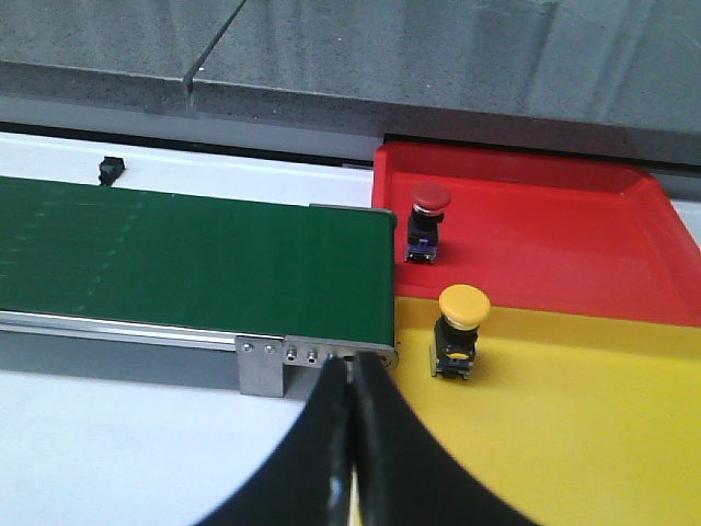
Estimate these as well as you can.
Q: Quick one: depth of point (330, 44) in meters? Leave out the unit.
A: 0.701
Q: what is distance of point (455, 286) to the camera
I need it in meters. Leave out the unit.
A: 0.409
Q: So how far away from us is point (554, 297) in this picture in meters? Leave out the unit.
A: 0.509
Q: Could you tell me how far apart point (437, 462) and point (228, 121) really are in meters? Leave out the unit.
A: 0.607
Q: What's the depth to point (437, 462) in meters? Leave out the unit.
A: 0.073
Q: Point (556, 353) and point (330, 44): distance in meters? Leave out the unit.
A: 0.472
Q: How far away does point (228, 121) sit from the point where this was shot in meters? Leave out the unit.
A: 0.633
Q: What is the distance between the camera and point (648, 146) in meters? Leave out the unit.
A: 0.597
